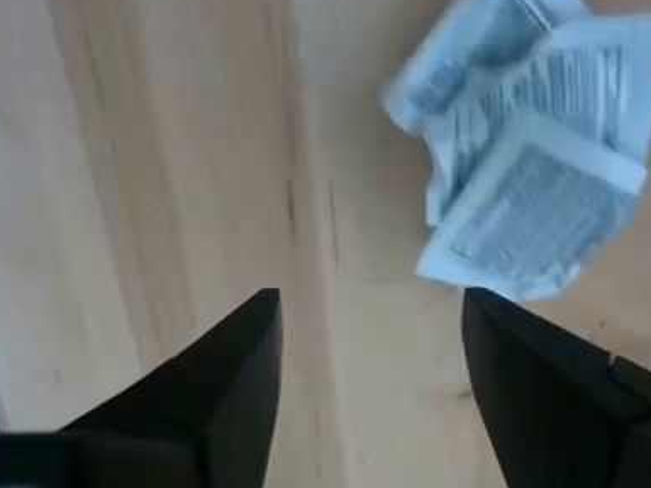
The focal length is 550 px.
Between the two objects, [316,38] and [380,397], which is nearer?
[316,38]

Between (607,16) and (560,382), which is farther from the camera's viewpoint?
(607,16)

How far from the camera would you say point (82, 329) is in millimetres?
194

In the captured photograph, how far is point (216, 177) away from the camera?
16.3 centimetres

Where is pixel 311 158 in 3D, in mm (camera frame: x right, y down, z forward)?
(-4, -24, 154)

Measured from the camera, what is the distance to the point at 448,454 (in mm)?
177

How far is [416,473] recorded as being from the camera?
0.182 m

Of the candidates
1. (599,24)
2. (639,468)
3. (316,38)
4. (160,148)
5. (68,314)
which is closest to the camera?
(639,468)

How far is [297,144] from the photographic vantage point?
15.4 cm

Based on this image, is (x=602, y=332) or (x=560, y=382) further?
(x=602, y=332)

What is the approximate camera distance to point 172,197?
168 mm

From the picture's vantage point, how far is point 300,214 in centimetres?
16.0

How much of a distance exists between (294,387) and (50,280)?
9.1cm

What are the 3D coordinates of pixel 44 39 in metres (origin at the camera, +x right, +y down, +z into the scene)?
(-0.082, -0.060, 0.161)

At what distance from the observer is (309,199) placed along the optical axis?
15.8cm

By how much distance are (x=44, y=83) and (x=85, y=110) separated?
15 mm

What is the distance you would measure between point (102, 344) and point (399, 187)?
118 millimetres

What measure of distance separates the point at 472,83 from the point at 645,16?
37 millimetres

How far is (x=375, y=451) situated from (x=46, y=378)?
0.123 m

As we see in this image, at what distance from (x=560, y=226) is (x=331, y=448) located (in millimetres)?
106

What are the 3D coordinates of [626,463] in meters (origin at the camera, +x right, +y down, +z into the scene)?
(0.032, 0.023, 0.059)

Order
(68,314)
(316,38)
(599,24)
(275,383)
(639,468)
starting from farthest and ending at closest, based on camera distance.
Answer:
(68,314)
(316,38)
(599,24)
(275,383)
(639,468)

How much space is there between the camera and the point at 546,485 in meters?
0.076
